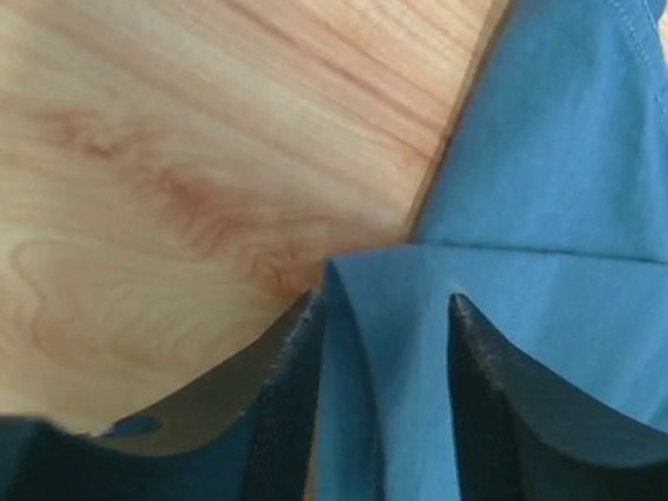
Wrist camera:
> Which of the point at (445,366) and the point at (177,2) is the camera farther from?
the point at (445,366)
> Which of the point at (474,395) and the point at (548,174) is the camera farther from?
the point at (548,174)
> Which of the point at (606,244) and the point at (374,15) is the camera farther from?
the point at (606,244)
> please estimate depth for the point at (253,364)
10.3 centimetres
